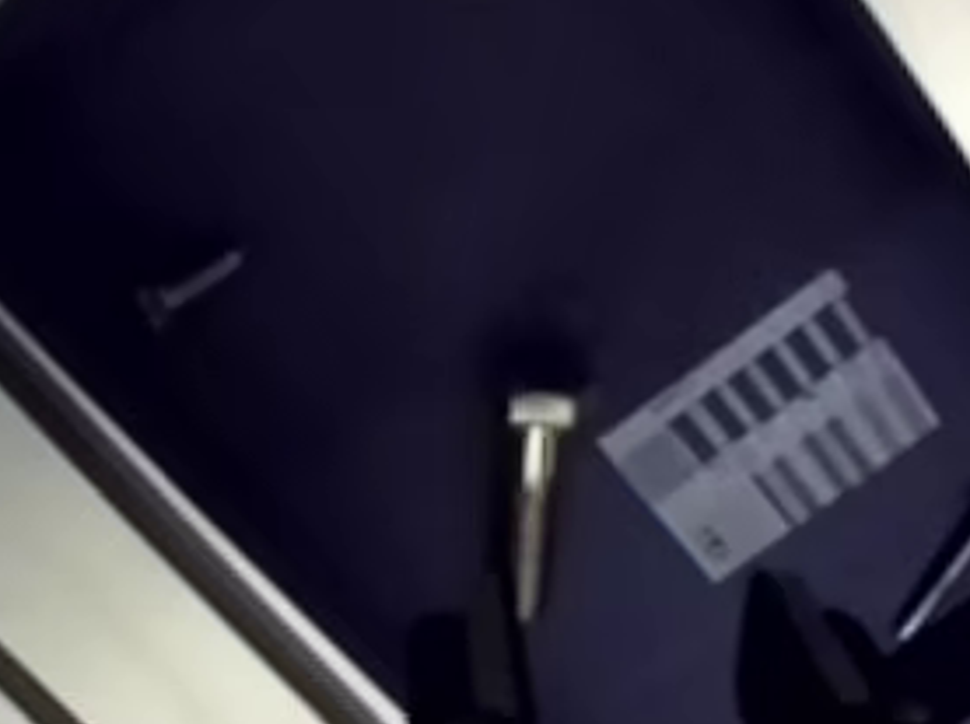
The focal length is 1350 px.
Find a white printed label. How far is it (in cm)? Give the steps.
Location: (800, 414)
Opposite edges: (658, 513), (888, 347)
Apparent size = √((888 - 658)² + (513 - 347)²) = 284 px
Physical size ≈ 4.9 cm
Distance from the camera = focal length × physical size / apparent size = 1350 × 4.9 / 284 = 23.3 cm
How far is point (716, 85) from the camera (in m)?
0.201
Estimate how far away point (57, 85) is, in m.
0.204
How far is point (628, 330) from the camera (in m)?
0.219
